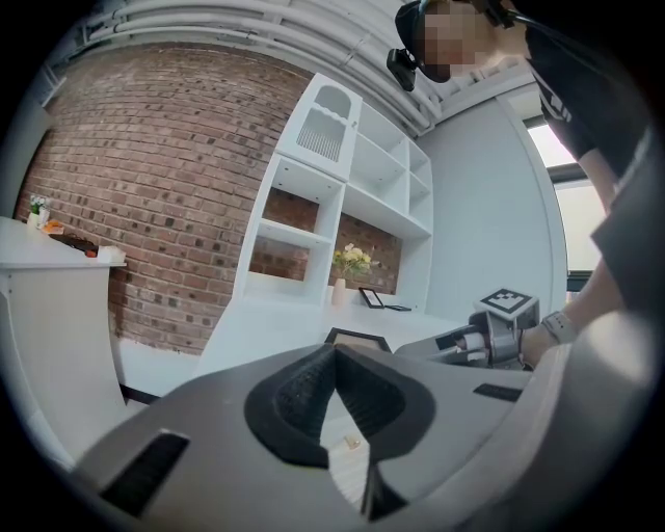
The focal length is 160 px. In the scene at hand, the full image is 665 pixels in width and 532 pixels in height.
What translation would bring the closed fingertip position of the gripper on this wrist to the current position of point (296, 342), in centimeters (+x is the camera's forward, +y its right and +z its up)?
(13.3, -6.6, -7.9)

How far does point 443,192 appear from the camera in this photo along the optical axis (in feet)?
3.633

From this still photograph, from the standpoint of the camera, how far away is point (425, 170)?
971 mm

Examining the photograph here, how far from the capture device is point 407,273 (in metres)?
0.998

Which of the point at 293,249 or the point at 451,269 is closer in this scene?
the point at 293,249

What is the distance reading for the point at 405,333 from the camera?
413 mm

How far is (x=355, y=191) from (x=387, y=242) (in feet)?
1.972

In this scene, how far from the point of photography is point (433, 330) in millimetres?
476

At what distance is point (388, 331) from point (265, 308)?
34.2 cm

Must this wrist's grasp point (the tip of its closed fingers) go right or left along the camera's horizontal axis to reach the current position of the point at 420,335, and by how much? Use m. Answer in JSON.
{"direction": "right", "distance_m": 0.258}

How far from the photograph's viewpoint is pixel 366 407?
0.064 meters

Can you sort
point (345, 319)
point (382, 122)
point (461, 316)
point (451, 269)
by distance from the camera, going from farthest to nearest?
point (451, 269) > point (461, 316) > point (382, 122) > point (345, 319)

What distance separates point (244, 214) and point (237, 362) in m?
0.701

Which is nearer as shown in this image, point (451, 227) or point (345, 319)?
point (345, 319)

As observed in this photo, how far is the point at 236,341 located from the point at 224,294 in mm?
566

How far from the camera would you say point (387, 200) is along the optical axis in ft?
2.914

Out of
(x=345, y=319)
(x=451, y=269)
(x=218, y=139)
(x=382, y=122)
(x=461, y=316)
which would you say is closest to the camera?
(x=345, y=319)

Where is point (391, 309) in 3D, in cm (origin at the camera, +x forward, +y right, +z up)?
(87.4, 35.5, -27.0)

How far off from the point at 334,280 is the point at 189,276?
2.347 feet

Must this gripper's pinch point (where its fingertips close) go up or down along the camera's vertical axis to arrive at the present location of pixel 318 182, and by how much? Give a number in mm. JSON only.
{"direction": "up", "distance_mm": 375}

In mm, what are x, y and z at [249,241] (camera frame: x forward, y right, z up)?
(423, -236, 64)

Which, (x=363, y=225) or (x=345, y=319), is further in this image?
(x=363, y=225)

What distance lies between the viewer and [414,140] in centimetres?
141.3

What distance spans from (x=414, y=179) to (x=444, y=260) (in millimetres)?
632

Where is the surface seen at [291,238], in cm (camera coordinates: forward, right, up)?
(58.9, -15.3, 9.8)

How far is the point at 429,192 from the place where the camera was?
3.019 ft

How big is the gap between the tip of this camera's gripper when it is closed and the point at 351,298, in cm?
75.7
